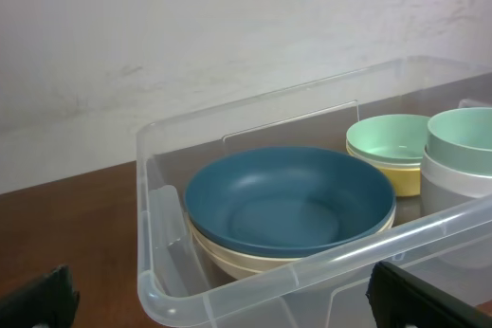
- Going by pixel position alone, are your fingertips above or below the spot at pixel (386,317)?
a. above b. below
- a
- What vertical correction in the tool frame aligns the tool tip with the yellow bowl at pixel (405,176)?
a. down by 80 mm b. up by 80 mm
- a
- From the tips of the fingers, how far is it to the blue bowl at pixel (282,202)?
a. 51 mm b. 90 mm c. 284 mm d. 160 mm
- c
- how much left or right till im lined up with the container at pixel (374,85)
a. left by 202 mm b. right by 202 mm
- b
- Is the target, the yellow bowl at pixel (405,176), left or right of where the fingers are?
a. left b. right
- b
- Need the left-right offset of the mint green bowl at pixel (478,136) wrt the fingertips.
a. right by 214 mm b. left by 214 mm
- a
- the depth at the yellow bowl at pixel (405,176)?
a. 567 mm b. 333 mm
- b
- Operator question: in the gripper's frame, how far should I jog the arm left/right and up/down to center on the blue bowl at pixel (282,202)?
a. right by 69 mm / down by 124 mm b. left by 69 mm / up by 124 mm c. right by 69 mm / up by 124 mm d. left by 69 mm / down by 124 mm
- a
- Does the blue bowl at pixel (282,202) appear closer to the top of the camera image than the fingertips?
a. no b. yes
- b
